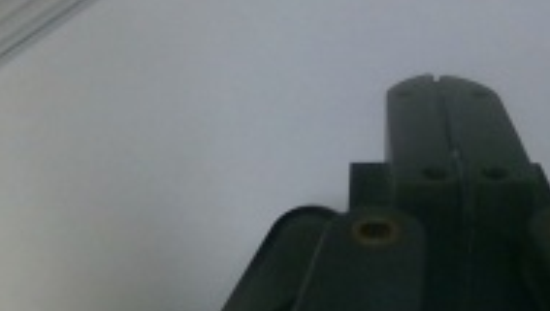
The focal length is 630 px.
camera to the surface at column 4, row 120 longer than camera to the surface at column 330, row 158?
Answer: yes
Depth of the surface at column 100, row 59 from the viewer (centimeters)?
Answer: 23.1 centimetres
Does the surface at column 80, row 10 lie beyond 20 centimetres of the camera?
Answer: yes
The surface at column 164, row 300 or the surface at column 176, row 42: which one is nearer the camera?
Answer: the surface at column 164, row 300
